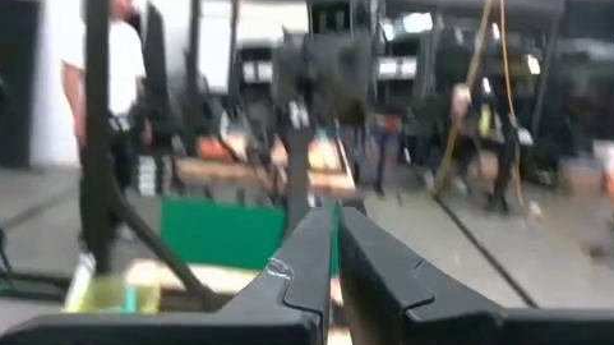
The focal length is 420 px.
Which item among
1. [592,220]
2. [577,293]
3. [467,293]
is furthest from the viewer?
[592,220]

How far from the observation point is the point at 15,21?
11.355 feet

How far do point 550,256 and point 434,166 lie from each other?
1509mm

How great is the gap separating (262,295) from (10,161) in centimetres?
460.0

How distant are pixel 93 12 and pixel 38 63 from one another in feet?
12.293

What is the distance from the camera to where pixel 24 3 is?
3456mm

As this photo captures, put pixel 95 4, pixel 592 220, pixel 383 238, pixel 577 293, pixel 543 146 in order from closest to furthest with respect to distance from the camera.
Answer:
pixel 383 238 < pixel 95 4 < pixel 577 293 < pixel 592 220 < pixel 543 146

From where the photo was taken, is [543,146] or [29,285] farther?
[543,146]

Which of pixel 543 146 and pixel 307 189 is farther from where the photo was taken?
pixel 543 146

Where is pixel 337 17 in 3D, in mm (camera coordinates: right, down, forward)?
(25, -124, 328)

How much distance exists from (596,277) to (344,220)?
11.230 feet

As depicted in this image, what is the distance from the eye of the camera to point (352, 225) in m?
0.095

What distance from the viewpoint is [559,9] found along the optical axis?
3.888m

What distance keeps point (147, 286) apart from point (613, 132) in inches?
191.82

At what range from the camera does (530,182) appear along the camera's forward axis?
4388 mm

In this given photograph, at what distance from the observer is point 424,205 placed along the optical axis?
3913mm

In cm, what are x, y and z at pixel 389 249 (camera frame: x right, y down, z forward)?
(1.6, 1.5, 8.1)

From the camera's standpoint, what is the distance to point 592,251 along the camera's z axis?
3.261m

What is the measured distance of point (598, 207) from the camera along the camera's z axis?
13.684ft

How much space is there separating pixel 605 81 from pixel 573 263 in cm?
216.8

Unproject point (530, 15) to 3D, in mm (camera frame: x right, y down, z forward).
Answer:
(2137, -1496, 3913)

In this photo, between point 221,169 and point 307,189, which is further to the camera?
point 221,169

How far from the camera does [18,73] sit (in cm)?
356.4
